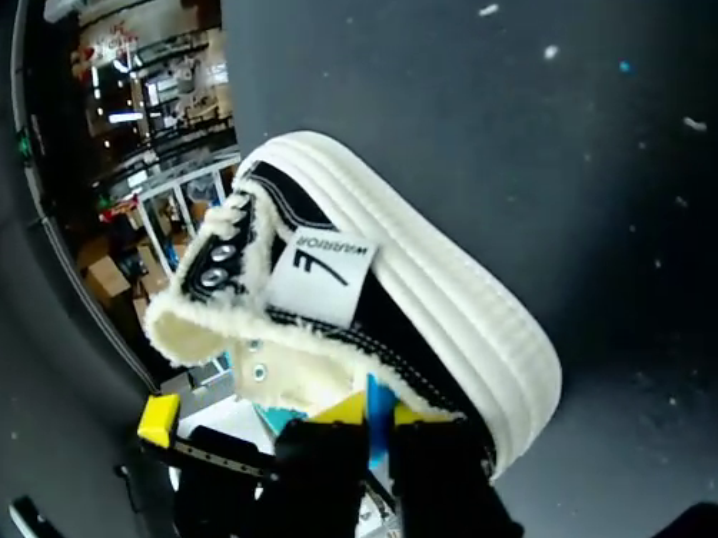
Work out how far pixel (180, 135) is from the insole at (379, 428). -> 294.8 cm
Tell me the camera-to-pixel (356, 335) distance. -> 9.3 cm
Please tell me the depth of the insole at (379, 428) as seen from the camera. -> 8.4 cm
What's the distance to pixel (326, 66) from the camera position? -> 13.8 cm
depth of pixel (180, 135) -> 218.3 cm
